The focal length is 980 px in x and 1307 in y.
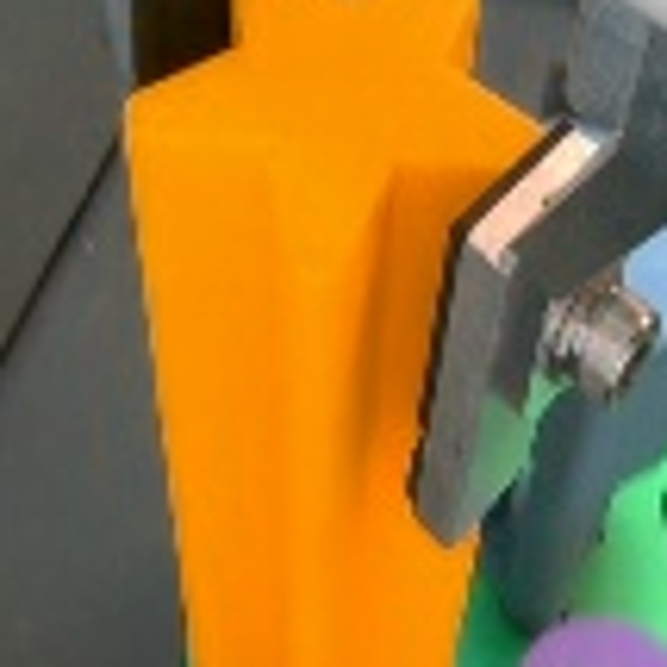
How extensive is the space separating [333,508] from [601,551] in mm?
200

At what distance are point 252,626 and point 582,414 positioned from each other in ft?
0.34

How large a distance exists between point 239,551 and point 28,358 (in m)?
0.29

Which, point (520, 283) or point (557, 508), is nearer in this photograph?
point (520, 283)

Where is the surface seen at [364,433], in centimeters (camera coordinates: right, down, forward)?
(0.5, 1.2, 14.9)

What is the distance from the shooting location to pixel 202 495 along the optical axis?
16.0cm

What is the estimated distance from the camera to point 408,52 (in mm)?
144

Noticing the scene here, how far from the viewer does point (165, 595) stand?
365mm

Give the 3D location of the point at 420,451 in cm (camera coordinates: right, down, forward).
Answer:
(1.2, 1.2, 13.2)

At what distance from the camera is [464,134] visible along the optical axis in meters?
0.14

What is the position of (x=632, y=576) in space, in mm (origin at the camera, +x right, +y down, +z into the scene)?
(97, 59, 319)

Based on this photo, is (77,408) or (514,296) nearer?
(514,296)

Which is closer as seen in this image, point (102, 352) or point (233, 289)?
point (233, 289)

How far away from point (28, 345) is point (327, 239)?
0.34 m

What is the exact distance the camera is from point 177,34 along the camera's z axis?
0.468ft

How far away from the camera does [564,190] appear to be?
109 millimetres

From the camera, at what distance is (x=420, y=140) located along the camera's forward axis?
13.5cm

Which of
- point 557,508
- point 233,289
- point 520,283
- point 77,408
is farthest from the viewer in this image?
point 77,408

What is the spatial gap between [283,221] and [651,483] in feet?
0.80

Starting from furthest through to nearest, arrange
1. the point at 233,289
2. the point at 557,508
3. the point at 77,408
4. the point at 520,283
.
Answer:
the point at 77,408 → the point at 557,508 → the point at 233,289 → the point at 520,283

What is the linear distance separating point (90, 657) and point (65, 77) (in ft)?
0.77

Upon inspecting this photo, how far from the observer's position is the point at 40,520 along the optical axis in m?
0.38

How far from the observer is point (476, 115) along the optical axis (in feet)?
0.45
